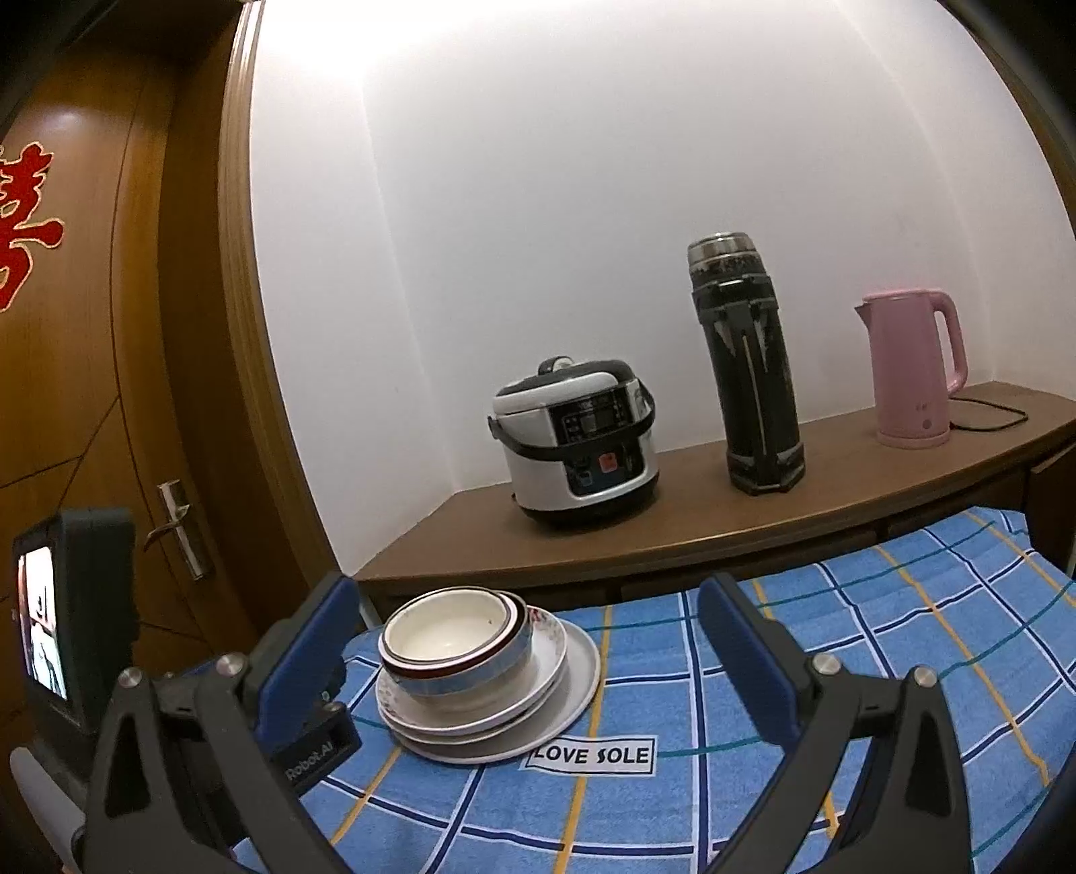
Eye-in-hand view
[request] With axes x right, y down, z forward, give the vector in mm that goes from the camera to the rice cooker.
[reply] (53, -39, 489)
